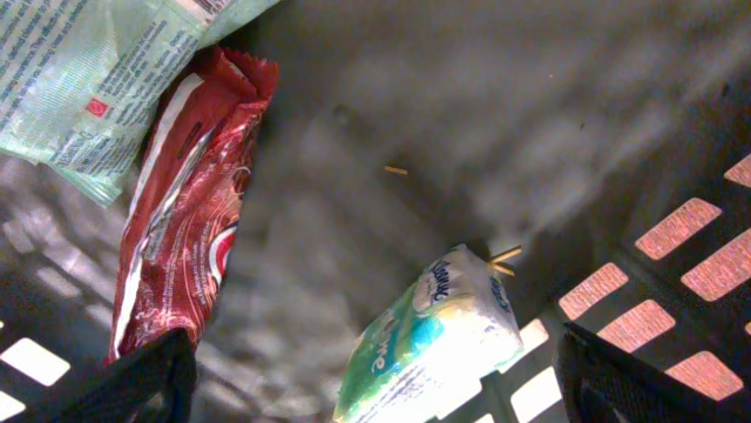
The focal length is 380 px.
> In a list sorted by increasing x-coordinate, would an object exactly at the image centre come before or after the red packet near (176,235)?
after
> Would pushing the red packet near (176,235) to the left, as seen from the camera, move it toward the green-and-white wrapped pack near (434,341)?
no
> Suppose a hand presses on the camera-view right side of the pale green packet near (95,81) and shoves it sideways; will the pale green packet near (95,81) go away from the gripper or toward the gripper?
away from the gripper
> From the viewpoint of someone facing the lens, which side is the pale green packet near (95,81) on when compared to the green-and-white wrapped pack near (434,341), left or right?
right
